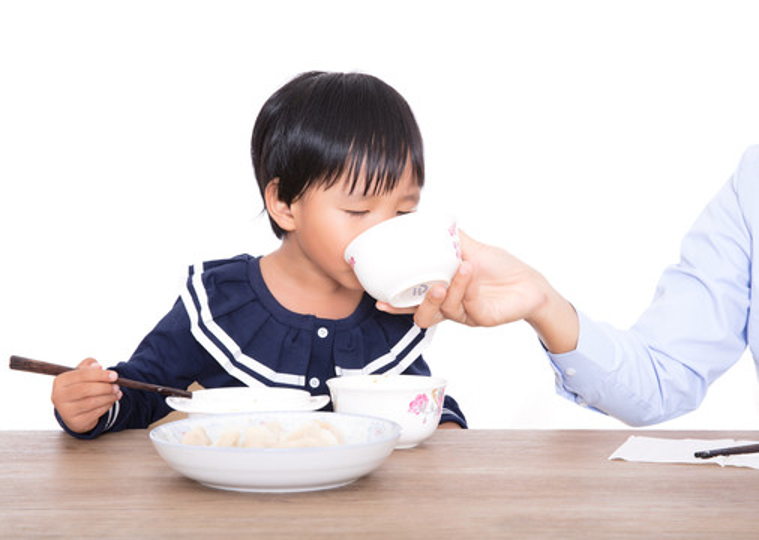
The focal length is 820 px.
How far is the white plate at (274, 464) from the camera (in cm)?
73.7
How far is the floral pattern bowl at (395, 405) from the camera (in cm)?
98.5
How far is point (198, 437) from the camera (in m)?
0.814
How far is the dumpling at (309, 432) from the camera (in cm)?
79.0
